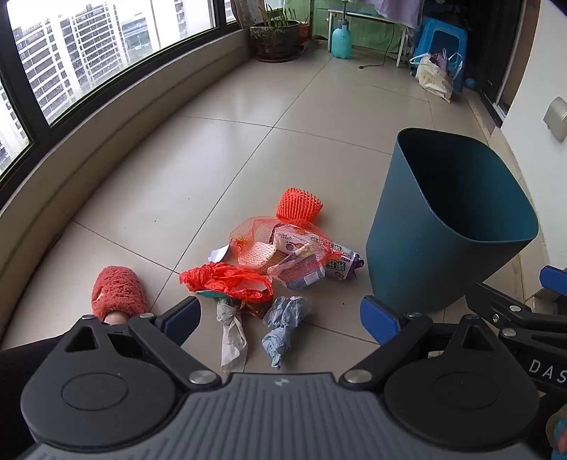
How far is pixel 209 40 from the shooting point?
1049mm

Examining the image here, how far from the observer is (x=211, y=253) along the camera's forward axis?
1.914 feet

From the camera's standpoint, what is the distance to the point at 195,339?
18.80 inches

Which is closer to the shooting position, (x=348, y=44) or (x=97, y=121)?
(x=97, y=121)

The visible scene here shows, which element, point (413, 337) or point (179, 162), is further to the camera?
point (179, 162)

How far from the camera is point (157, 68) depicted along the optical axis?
2.781 ft

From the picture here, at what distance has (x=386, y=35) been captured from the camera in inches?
51.21

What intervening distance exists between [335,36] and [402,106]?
0.724 m

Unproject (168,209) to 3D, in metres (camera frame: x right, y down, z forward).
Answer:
(-0.336, -0.066, 0.676)

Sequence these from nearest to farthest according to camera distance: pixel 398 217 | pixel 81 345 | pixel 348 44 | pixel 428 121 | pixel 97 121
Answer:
pixel 81 345 < pixel 398 217 < pixel 97 121 < pixel 428 121 < pixel 348 44

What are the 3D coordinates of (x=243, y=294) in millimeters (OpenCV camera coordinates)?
(-76, 100, 421)

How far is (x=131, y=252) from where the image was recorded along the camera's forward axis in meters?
0.598

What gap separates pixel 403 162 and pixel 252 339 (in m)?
0.401

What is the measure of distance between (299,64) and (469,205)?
1.265m

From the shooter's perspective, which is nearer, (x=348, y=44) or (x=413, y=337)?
(x=413, y=337)

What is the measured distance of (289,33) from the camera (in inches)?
47.57

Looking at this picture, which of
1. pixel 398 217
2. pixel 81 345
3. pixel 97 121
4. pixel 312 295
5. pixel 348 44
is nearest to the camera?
pixel 81 345

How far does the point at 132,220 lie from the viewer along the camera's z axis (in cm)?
65.9

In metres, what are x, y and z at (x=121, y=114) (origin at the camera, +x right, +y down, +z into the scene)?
(-0.613, -0.429, 0.747)

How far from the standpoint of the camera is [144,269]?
1.873ft

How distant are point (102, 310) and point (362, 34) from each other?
1975 millimetres

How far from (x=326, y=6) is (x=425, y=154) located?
5.229ft
